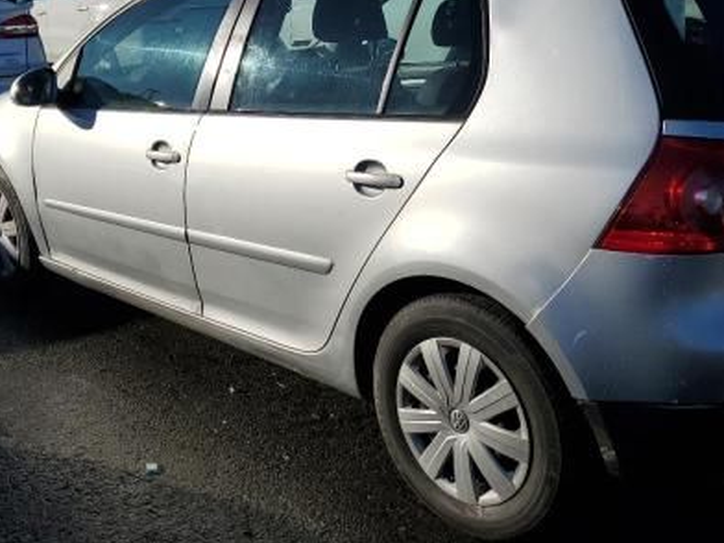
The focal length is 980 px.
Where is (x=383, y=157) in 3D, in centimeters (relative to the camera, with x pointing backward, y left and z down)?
(-276, -6, -32)

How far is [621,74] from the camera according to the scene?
7.80 feet

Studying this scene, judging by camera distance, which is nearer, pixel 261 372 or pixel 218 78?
pixel 218 78

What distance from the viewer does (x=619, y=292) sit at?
2.32 metres

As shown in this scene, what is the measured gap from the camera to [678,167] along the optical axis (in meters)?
2.27

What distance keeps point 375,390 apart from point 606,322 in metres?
0.86

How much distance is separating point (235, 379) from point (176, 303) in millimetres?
444

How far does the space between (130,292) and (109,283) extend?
5.9 inches

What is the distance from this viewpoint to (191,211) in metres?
3.43

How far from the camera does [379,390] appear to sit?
116 inches

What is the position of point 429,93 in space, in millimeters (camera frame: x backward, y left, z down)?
(-2771, -193, -509)

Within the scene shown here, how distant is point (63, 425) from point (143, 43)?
1514mm

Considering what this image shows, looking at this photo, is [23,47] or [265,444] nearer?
[265,444]

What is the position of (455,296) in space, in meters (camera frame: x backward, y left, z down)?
(-2.64, -0.25, 0.07)

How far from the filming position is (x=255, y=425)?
3.60 m

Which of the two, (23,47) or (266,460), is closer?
(266,460)

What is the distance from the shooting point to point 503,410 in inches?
103

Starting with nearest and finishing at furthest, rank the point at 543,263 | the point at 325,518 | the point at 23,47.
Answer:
the point at 543,263, the point at 325,518, the point at 23,47

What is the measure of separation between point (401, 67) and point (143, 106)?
1.28 metres

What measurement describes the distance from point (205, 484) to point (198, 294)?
0.72 meters

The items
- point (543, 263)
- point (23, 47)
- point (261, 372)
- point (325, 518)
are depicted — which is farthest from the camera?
point (23, 47)

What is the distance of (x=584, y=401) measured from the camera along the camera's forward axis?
7.97ft

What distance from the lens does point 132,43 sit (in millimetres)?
3943
